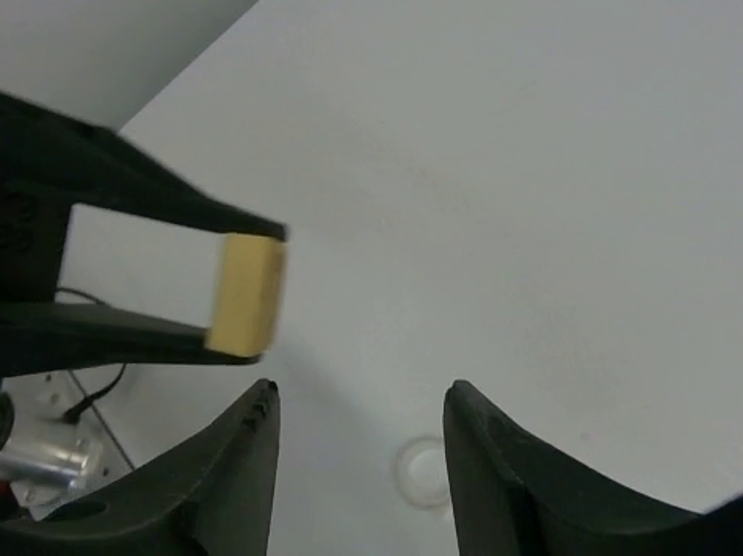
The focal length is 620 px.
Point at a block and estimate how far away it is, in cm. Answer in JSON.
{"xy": [245, 296], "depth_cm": 16.7}
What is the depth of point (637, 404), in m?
0.411
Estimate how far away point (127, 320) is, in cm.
17.6
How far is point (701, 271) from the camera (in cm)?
43.5
